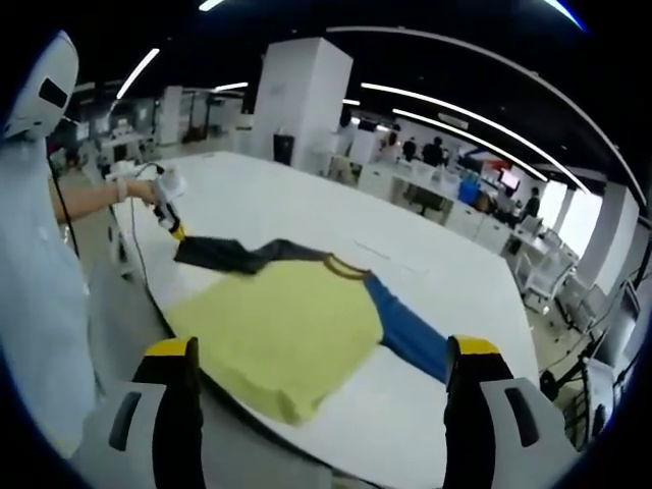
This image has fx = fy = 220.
What's the additional depth of the spot at pixel <273, 308> compared with the spot at pixel <401, 418>? Answer in cm. Leave out the unit.
16
Give me the depth of the spot at pixel <395, 188>. Answer in cm. Leave out the unit.
261
At what distance from the camera does the spot at pixel <466, 171> appear? Answer in cm. Leave out the unit.
472
